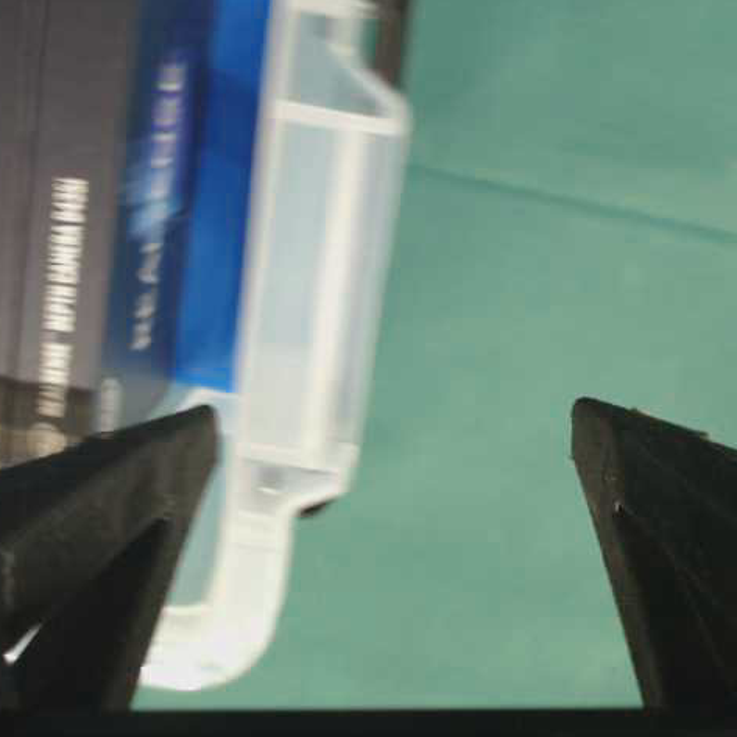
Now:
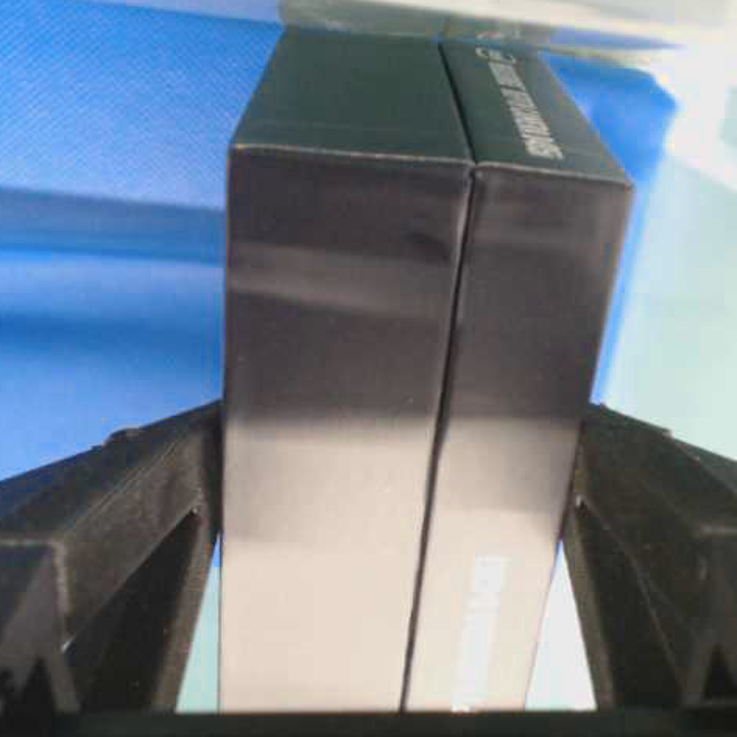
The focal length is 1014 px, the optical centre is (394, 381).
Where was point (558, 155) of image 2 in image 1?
out of view
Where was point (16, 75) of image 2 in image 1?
out of view
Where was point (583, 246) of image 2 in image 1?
out of view
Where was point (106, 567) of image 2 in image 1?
on the gripper
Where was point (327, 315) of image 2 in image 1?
out of view
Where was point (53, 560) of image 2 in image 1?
on the gripper
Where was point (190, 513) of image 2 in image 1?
on the gripper
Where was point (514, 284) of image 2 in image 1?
out of view
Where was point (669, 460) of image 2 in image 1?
on the gripper
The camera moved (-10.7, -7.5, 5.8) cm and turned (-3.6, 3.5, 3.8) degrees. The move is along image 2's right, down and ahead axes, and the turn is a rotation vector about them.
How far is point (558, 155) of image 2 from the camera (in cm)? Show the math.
In image 1: out of view, so can't triangulate
Depth ≈ 13.1 cm
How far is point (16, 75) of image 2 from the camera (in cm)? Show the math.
In image 1: out of view, so can't triangulate
Depth ≈ 22.8 cm
